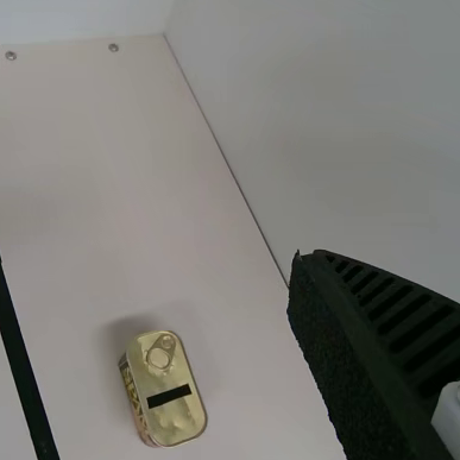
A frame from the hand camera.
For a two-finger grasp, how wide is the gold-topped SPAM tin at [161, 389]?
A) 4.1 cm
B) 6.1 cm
B)
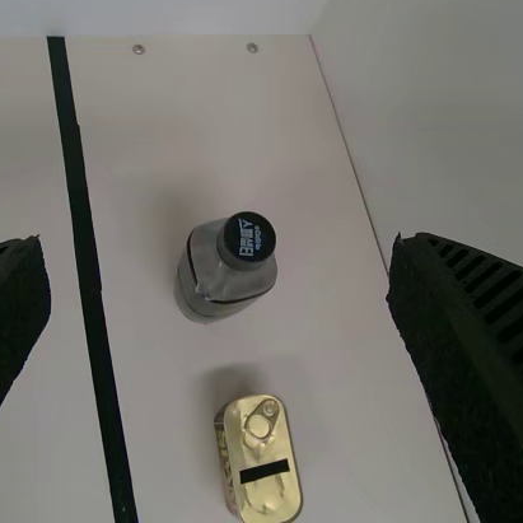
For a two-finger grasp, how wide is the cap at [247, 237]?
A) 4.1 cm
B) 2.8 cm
A)
